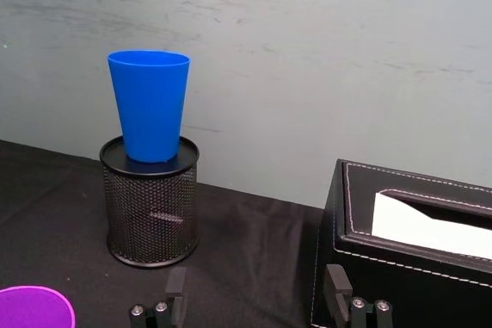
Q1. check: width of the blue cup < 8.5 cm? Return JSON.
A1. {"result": true}

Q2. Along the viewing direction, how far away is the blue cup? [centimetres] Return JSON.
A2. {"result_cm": 24.2}

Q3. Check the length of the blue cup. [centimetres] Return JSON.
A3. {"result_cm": 9.5}

